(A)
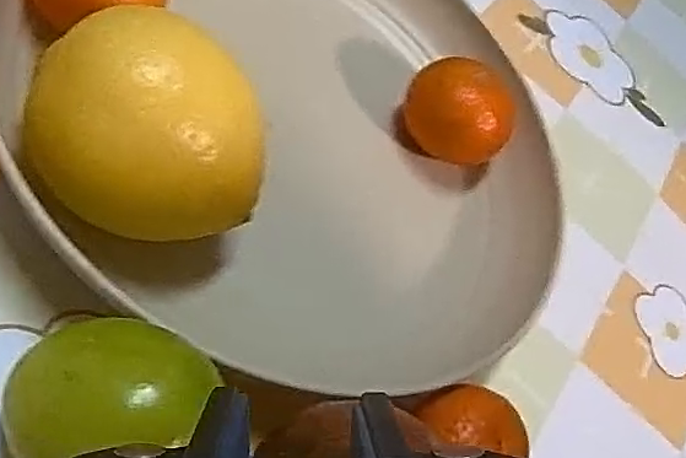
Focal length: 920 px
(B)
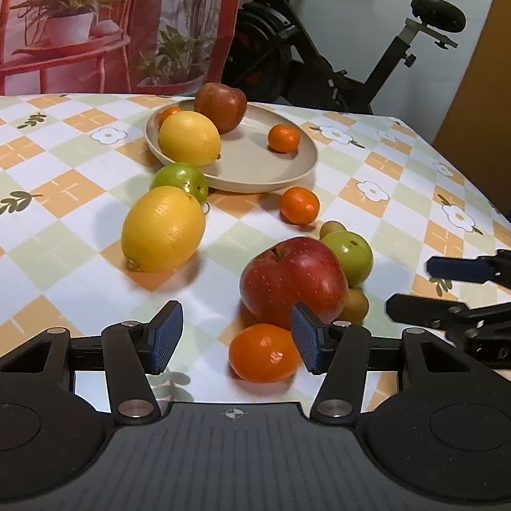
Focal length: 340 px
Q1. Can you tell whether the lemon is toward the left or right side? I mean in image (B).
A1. left

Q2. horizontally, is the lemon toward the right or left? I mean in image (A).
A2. left

